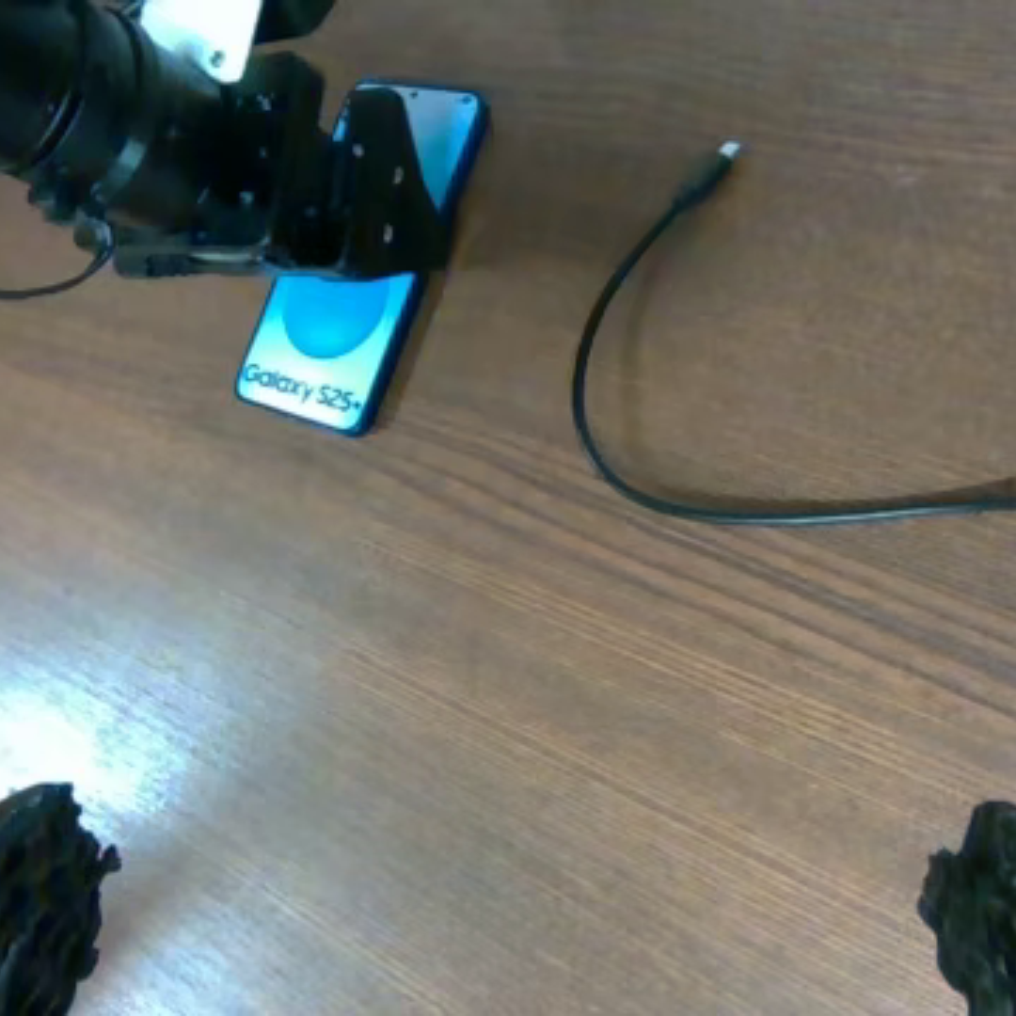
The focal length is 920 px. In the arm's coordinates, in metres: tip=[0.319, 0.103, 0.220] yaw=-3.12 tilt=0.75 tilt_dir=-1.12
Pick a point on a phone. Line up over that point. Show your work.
Phone: pixel (331, 334)
Where the gripper would land: (783, 761)
Error right in the image ≈ -0.177 m
Error up in the image ≈ 0.175 m
Image right, in the arm's axes = (cos(yaw), sin(yaw)) = (cos(-3.12), sin(-3.12)) = (-1.000, -0.022)
Image up, in the arm's axes = (-sin(yaw), cos(yaw)) = (0.022, -1.000)
Move = error right · image right + error up · image up = -0.177 · (-1.000, -0.022) + 0.175 · (0.022, -1.000) = (0.181, -0.171) m
Goal = tip + move = (0.319, 0.103) + (0.181, -0.171) = (0.500, -0.068) m
Distance to move = √(0.181² + (-0.171)²) = 0.249 m
Lined up before the move (within 0.02 m)? 0.249 ≥ 0.02, so no
